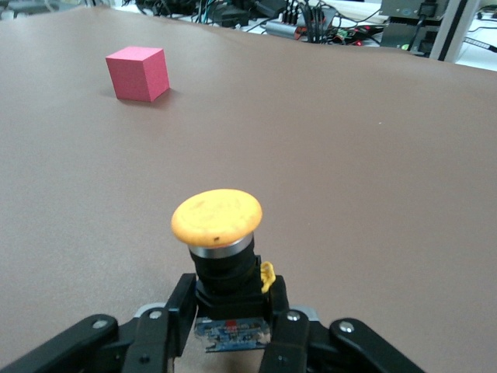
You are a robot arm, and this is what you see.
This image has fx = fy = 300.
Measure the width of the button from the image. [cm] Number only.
3.8
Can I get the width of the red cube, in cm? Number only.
8.1
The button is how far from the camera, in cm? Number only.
12.4
